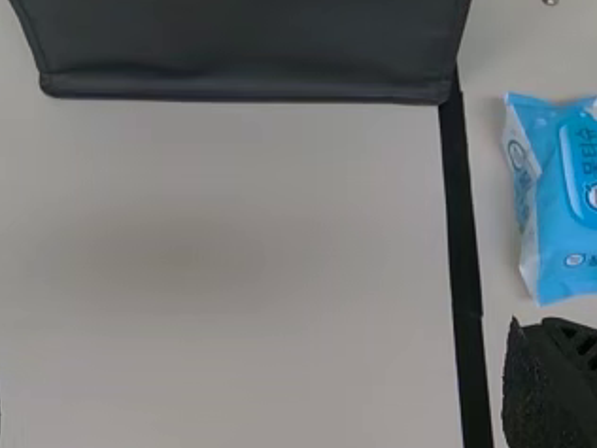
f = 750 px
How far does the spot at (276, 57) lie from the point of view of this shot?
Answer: The camera is 521mm from the spot at (276, 57).
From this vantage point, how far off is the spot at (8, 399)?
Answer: Its depth is about 439mm.
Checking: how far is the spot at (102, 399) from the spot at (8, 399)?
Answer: Best guess: 57mm.
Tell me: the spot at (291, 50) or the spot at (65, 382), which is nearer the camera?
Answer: The spot at (65, 382) is the nearer one.
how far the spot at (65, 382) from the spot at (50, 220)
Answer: The distance is about 116mm.
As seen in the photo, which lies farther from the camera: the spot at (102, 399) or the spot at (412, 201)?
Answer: The more distant is the spot at (412, 201).
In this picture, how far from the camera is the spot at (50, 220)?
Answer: Roughly 501mm.
